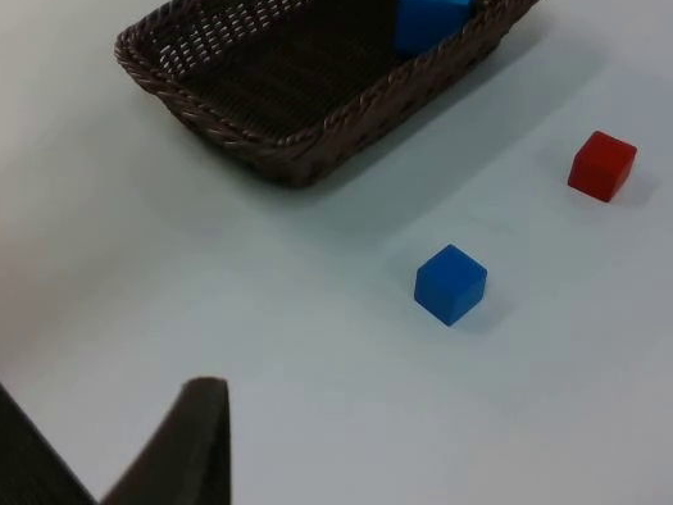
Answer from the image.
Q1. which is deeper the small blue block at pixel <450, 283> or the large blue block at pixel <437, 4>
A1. the large blue block

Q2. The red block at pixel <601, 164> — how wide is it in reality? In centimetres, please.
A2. 3.7 cm

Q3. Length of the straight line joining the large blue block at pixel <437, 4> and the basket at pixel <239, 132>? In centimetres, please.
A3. 20.0 cm

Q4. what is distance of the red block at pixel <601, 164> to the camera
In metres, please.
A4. 0.515 m

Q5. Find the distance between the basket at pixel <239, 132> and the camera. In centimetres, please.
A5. 49.0 cm

